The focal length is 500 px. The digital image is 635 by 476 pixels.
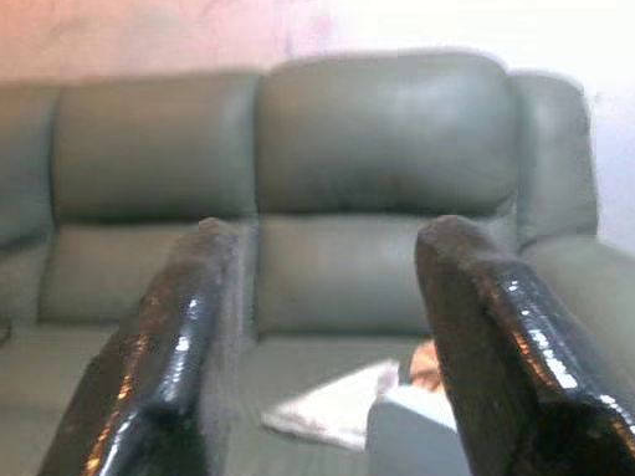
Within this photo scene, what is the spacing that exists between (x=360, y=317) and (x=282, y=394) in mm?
206

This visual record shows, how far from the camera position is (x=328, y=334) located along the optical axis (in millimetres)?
946

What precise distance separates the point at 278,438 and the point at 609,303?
57.4 centimetres

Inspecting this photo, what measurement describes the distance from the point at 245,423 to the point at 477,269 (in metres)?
0.75

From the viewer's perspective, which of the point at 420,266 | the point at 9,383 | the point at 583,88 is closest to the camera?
the point at 420,266

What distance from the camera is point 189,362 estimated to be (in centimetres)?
6.0

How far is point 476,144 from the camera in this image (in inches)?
36.89

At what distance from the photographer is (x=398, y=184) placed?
95.3 centimetres

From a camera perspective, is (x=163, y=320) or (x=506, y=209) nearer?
(x=163, y=320)

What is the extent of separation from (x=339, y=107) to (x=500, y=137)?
307 mm

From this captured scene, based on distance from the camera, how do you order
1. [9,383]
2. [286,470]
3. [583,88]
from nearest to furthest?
[286,470] < [9,383] < [583,88]

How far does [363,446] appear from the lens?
0.72 meters

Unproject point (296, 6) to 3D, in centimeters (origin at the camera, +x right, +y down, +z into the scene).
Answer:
(-5.1, -54.6, 115.4)

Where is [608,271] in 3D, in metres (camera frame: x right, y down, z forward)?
(0.489, 0.056, 0.866)

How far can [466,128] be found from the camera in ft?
3.06

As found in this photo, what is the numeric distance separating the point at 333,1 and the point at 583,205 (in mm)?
696

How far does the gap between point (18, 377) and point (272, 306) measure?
0.46 m

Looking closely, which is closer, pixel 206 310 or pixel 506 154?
pixel 206 310

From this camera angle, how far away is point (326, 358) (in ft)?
2.91

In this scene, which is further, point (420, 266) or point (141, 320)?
point (420, 266)

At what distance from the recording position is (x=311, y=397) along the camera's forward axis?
0.81m

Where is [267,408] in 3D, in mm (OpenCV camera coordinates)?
(-78, 264, 792)

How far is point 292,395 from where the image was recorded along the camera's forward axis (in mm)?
815
